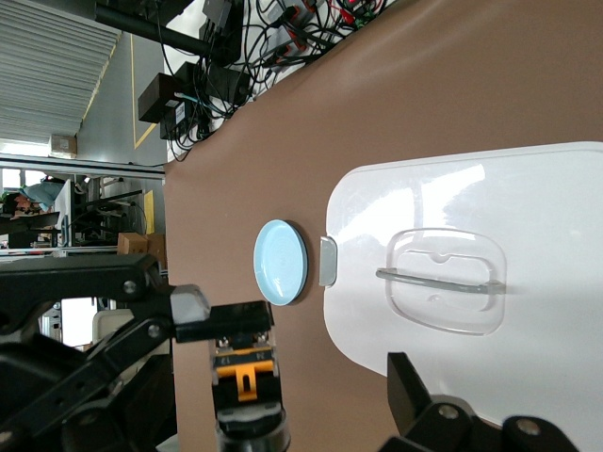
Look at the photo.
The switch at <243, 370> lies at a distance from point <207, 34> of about 1084 mm.
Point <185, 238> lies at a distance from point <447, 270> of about 1037 mm.
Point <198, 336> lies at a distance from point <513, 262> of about 254 mm.
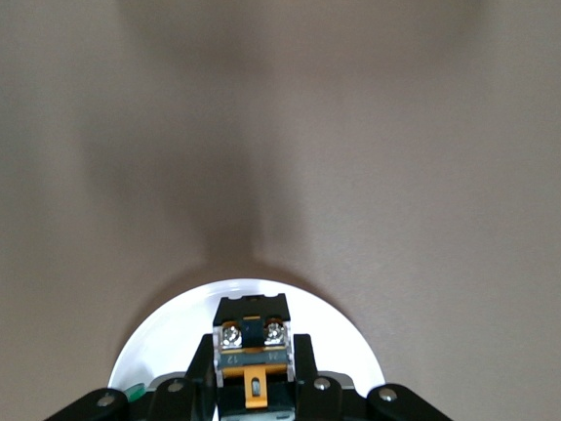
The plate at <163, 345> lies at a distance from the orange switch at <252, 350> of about 146 mm.
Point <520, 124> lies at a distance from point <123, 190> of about 278 mm.
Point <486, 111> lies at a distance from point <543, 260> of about 111 mm.
